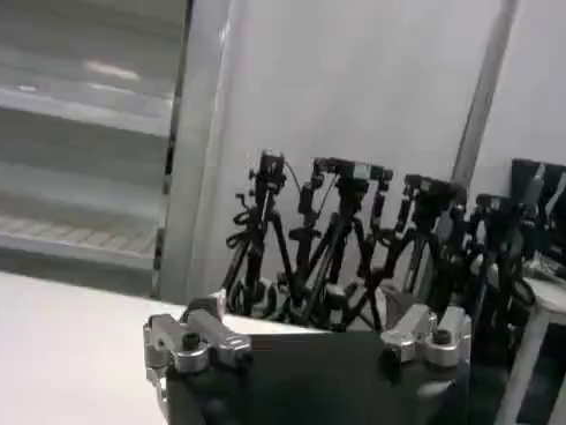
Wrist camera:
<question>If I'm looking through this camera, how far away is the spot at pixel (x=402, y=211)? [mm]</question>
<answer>I'd say 1392mm.</answer>
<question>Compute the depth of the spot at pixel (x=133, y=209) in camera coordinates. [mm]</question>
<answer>Approximately 1419mm.</answer>
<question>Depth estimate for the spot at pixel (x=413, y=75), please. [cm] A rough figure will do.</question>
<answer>Roughly 155cm.</answer>
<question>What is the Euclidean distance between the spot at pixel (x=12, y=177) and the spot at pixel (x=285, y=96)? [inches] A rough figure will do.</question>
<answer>It's about 41in.</answer>
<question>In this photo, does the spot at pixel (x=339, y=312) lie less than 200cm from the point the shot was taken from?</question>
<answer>Yes.</answer>
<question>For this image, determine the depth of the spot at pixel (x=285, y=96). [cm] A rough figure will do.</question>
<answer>154cm or so.</answer>
